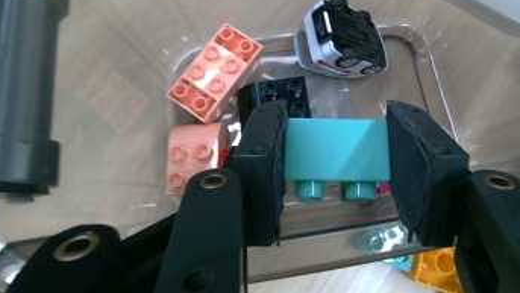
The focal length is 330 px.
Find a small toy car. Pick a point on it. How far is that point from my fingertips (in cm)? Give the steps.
Where the fingertips would meet: pixel (335, 134), depth ≈ 11.4 cm
Small toy car: pixel (344, 53), depth ≈ 19.5 cm
Ahead = object depth − fingertip depth = 19.5 − 11.4 = 8.1 cm
Right of the fingertips ≈ 1.2 cm
Down from the fingertips ≈ -4.2 cm
Straight-line distance = √(ahead² + right² + down²) = √(8.1² + 1.2² + (-4.2)²) = 9.2 cm
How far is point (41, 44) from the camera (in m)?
0.123
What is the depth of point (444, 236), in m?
0.077
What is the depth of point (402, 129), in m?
0.090
